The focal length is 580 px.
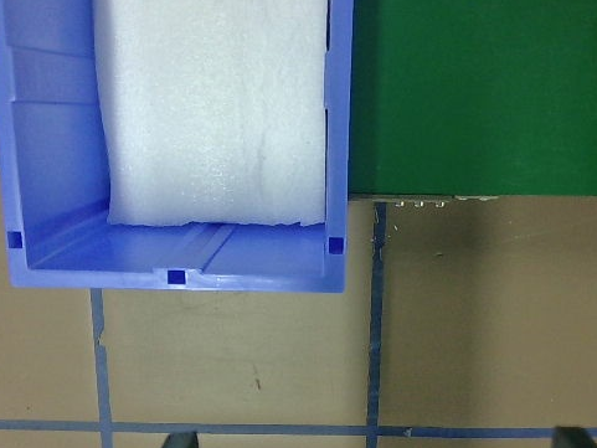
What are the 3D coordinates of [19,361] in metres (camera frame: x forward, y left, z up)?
(0.516, 0.245, -0.121)

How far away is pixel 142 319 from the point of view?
502 mm

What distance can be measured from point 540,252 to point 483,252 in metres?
0.048

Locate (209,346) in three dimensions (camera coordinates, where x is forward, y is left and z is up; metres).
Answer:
(0.504, 0.078, -0.107)

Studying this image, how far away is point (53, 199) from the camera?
1.250 feet

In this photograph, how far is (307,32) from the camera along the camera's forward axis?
417 mm

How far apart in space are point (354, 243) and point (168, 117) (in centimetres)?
17.8

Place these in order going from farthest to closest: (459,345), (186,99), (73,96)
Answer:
(459,345) → (186,99) → (73,96)

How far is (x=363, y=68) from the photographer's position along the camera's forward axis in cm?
38.2

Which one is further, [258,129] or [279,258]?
[258,129]

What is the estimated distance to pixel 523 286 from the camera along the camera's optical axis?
1.574 ft

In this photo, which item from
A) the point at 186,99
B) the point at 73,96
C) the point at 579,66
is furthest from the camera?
the point at 186,99

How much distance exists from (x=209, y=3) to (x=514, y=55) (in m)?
0.215

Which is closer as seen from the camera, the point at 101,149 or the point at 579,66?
the point at 579,66

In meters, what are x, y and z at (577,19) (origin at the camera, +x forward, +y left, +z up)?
(0.372, -0.183, 0.135)

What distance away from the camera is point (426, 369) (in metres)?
0.499

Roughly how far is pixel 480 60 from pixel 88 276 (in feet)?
0.935

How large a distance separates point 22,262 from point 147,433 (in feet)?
0.797

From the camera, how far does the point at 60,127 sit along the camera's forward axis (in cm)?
38.7

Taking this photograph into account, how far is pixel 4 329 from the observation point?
1.673 feet

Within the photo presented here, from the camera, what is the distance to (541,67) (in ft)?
1.244

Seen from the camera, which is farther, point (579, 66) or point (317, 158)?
point (317, 158)

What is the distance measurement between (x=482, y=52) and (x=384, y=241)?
0.556ft
